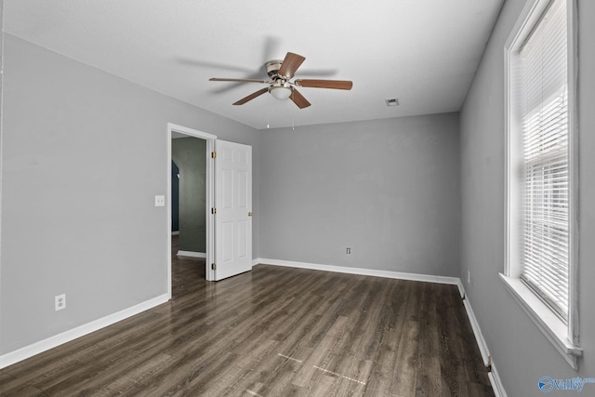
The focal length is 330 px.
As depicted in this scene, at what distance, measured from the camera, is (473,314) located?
3.20 metres

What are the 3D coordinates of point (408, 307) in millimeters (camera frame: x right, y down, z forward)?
(1262, 1235, 3738)

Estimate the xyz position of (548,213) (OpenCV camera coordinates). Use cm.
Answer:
(121, 7, 159)

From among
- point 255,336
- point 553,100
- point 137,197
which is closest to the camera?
point 553,100

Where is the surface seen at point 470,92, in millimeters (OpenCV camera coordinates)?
(1837, -1123, 3486)

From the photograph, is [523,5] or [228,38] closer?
[523,5]

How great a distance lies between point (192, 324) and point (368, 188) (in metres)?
3.19

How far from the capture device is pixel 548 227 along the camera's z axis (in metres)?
1.59

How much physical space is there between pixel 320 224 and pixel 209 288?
2.06 metres

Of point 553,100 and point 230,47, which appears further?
point 230,47

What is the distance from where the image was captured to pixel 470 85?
137 inches

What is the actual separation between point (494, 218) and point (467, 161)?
1.60 metres

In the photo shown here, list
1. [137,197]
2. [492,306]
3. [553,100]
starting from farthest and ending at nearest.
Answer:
[137,197] > [492,306] > [553,100]

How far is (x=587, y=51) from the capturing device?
1.11 m

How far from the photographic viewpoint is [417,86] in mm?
3607

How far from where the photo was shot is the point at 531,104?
1771mm

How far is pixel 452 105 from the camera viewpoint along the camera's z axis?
429cm

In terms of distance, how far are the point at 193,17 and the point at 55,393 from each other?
8.86ft

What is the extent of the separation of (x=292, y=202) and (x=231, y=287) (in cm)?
190

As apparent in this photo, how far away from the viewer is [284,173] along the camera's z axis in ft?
19.0

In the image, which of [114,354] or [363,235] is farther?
[363,235]

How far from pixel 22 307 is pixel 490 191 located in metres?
3.73

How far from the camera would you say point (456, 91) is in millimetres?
3734
